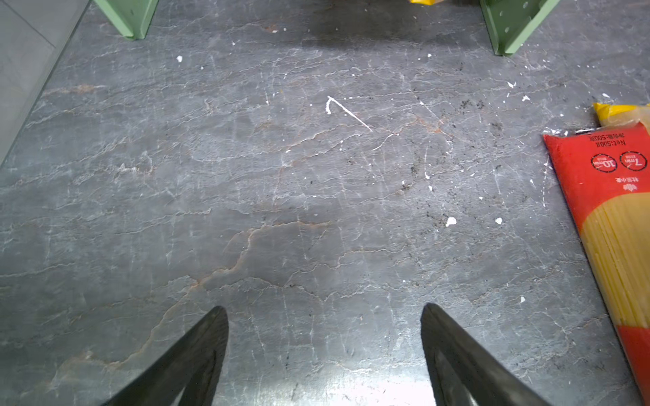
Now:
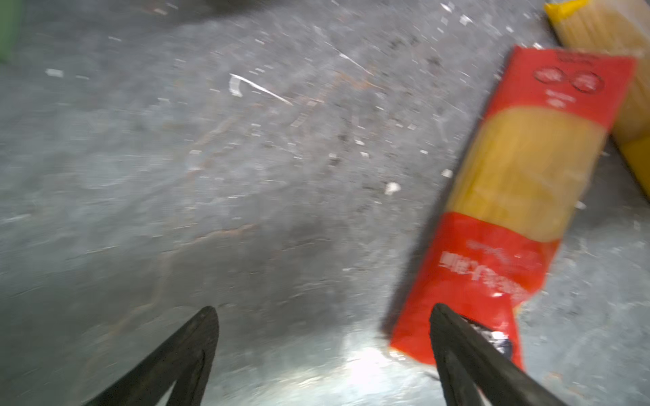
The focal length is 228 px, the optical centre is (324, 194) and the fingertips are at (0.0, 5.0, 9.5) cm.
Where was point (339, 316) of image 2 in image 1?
[393, 320]
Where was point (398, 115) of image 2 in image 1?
[462, 162]
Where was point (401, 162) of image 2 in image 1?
[460, 201]
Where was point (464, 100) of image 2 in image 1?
[518, 163]
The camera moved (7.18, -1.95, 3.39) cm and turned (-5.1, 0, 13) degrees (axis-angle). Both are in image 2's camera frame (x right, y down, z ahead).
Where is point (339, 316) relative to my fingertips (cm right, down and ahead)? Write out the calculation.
Match in image 1: (393, 320)
Lens distortion: small
With the camera's turn undone = (393, 320) rotated by (5.1, 0, -13) degrees = (414, 277)
Parallax in x = 414 - 339 = 75 px
Pixels from centre = 414 - 324 = 90 px
Depth = (focal length * move right - pixels from centre * move ahead) / parallax = (228 * 7.18 - 90 * 3.39) / 75 = (1637.04 - 305.1) / 75 = 1331.94 / 75 = 17.8 cm
Right of the camera ≈ 1.2 cm
Down from the camera ≈ 8.9 cm
Offset = (right, down, depth) - fingertips = (1.2, 8.9, 17.8) - (0.0, 5.0, 9.5) = (1.2, 3.9, 8.3) cm
Between the fingers? no
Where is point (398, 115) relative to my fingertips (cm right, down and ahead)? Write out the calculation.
Match in image 1: (462, 162)
Lens distortion: small
With the camera's turn undone = (462, 162) rotated by (5.1, 0, -13) degrees = (452, 110)
Parallax in x = 452 - 398 = 54 px
Pixels from centre = 452 - 324 = 128 px
Depth = (focal length * move right - pixels from centre * move ahead) / parallax = (228 * 7.18 - 128 * 3.39) / 54 = (1637.04 - 433.92) / 54 = 1203.12 / 54 = 22.3 cm
Right of the camera ≈ 7.3 cm
Down from the camera ≈ -7.3 cm
Offset = (right, down, depth) - fingertips = (7.3, -7.3, 22.3) - (0.0, 5.0, 9.5) = (7.3, -12.3, 12.8) cm
Between the fingers? no
